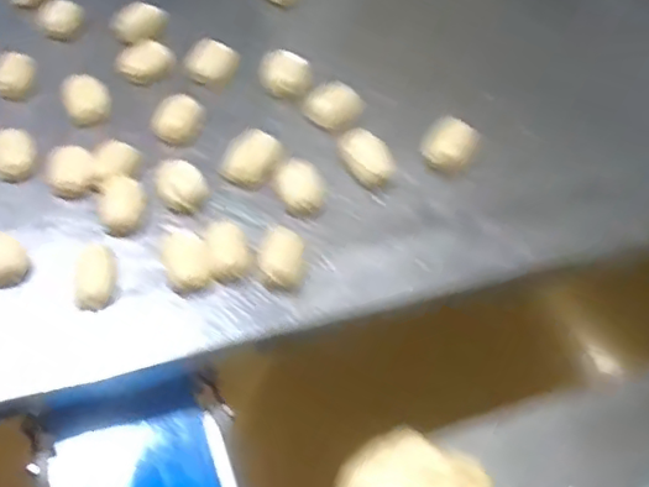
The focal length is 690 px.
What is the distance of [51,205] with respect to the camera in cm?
70.6

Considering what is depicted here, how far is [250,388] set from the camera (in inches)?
60.34

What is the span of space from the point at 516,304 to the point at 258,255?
38.0 centimetres

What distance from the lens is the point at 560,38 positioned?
0.915m

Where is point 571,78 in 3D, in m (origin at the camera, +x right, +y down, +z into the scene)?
(0.285, -0.193, 0.909)

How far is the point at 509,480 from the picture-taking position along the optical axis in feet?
1.740

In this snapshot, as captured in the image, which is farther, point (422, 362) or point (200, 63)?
point (422, 362)

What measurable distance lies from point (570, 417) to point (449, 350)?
0.365 metres

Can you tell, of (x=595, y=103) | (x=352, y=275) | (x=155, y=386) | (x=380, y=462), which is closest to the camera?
(x=380, y=462)

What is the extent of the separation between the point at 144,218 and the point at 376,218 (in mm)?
245

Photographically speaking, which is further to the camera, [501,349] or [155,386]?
[501,349]

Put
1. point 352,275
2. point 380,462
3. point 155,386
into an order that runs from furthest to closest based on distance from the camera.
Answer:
point 352,275, point 155,386, point 380,462

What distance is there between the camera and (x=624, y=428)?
546mm

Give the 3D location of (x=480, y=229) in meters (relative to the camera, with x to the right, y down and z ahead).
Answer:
(0.153, -0.012, 0.747)

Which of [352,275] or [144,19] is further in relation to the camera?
[144,19]

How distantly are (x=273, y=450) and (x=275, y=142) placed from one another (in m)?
0.952

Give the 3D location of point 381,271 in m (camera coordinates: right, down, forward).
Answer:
(0.054, 0.030, 0.725)

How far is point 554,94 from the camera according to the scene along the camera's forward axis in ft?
2.979

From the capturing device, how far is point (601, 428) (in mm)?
551

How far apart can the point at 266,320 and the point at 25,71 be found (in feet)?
1.358

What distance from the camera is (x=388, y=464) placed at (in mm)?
500

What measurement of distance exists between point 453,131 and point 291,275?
0.244m

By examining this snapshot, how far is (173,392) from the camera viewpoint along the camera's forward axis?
663 millimetres
